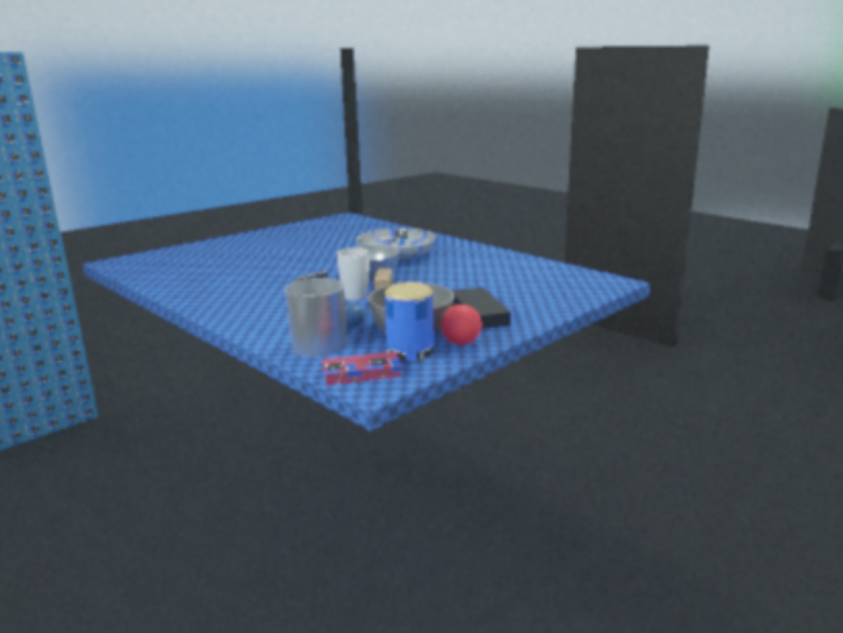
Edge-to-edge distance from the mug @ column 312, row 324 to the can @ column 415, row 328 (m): 0.074
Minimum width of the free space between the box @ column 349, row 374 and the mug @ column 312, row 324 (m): 0.056
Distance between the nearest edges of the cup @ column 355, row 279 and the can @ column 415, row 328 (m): 0.242
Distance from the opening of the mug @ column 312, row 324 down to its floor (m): 0.099
